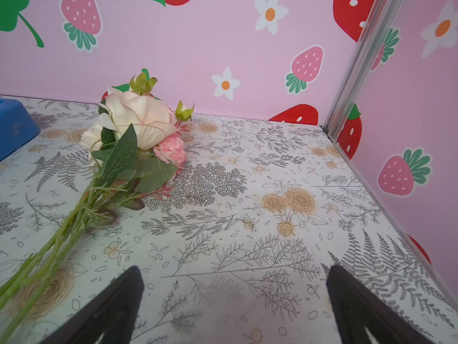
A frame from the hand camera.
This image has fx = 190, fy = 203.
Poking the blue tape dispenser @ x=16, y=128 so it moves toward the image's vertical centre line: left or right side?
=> Left
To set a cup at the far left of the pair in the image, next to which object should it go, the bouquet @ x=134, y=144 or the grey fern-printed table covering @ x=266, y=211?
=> The bouquet
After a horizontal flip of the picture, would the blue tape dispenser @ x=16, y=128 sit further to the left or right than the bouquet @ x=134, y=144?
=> Right
